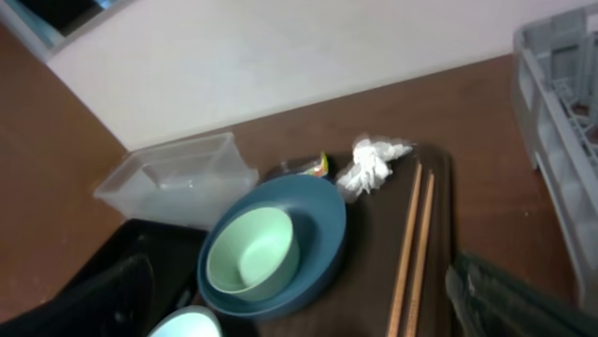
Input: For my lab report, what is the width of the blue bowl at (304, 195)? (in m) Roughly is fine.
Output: ~0.19 meters
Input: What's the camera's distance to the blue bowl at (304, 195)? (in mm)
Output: ~423 millimeters
